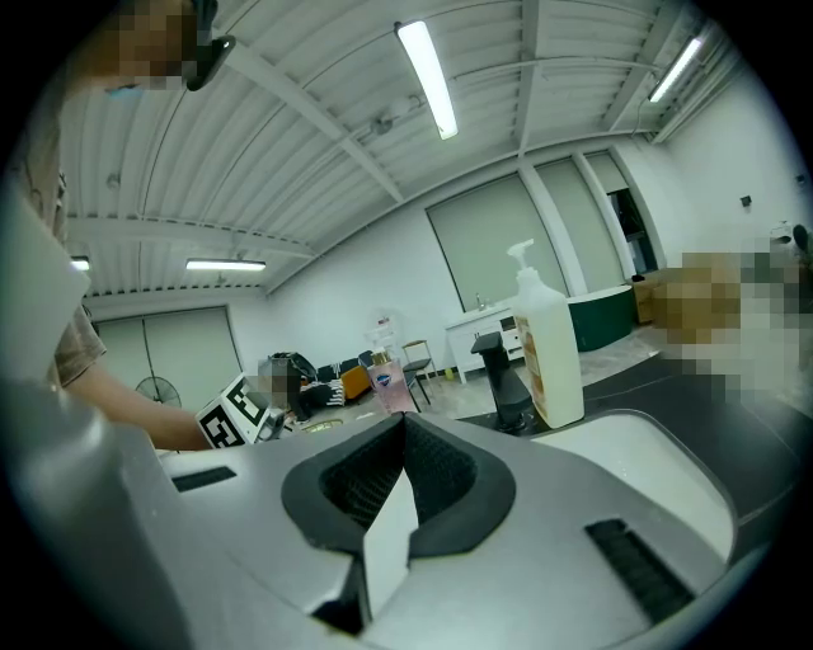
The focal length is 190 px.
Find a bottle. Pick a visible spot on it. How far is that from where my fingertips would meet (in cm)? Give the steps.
Where the fingertips would meet: pixel (394, 411), depth ≈ 10.7 cm
Bottle: pixel (388, 380), depth ≈ 38.0 cm
Ahead = object depth - fingertip depth = 38.0 - 10.7 = 27.3 cm
Right of the fingertips ≈ -3.0 cm
Down from the fingertips ≈ 6.7 cm
Distance = sqrt(ahead^2 + right^2 + down^2) = sqrt(27.3^2 + (-3.0)^2 + 6.7^2) = 28.3 cm
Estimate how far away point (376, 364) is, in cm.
39.3
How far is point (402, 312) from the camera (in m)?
3.01
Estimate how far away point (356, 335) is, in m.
3.32
